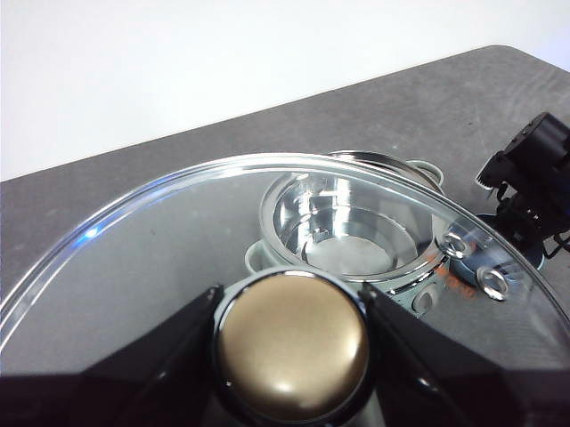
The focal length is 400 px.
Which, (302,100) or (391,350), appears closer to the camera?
(391,350)

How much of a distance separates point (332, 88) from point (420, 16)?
0.265m

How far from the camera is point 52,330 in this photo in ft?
0.589

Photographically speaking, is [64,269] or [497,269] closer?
[64,269]

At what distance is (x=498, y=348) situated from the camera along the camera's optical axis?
47.1 centimetres

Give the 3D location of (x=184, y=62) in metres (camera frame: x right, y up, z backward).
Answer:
(-0.216, 0.307, -0.821)

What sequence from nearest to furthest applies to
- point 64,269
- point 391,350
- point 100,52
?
point 391,350, point 64,269, point 100,52

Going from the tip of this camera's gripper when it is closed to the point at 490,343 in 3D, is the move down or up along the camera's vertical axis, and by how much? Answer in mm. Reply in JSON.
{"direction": "down", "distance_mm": 125}

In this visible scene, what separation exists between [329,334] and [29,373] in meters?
0.132

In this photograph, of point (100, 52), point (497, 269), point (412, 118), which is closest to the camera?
point (497, 269)

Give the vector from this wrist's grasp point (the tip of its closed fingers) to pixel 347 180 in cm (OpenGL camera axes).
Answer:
(3.1, 4.6, -8.9)

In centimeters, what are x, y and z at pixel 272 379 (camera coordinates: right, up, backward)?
(-0.5, -4.0, -9.8)

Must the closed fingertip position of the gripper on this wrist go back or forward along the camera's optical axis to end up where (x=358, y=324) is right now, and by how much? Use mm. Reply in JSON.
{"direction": "back", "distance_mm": 23}

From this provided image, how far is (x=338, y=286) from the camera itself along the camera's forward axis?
0.377 feet

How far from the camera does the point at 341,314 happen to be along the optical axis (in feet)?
0.354

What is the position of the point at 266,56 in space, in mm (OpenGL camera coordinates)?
(-55, 345, -885)

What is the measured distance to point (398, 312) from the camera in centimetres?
10.6

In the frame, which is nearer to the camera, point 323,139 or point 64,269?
point 64,269

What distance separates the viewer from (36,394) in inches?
2.12

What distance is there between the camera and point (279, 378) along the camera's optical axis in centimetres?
9.8

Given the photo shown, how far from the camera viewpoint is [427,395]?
8.2 centimetres

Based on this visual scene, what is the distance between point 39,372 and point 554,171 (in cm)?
45.0

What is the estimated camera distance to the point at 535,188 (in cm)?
43.4

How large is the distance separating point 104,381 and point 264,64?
903mm

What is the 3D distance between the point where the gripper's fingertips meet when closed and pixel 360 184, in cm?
10.7

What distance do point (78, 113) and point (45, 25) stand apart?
169mm

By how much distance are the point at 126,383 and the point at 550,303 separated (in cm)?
16.9
